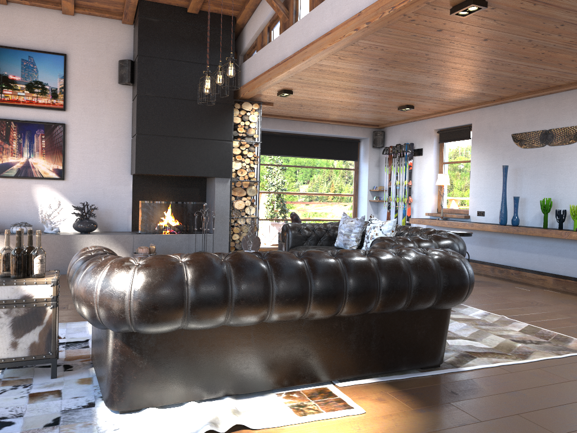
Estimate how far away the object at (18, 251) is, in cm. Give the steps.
Endpoints: (19, 228), (18, 278)
True span ≈ 29.9 cm
Span in pixels = sqrt((19 - 18)^2 + (278 - 228)^2) = 50 px
Focal length ≈ 500 px
Distance = focal length * true span / span in pixels = 500 * 29.9 / 50 = 299.0 cm
